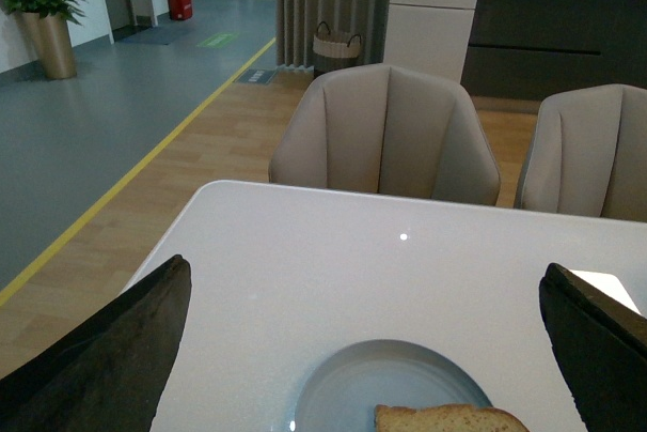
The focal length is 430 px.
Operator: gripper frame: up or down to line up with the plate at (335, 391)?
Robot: down
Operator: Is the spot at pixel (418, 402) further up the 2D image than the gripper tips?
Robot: no
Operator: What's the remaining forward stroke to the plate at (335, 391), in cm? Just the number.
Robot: 20.0
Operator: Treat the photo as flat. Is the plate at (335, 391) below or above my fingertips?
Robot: below
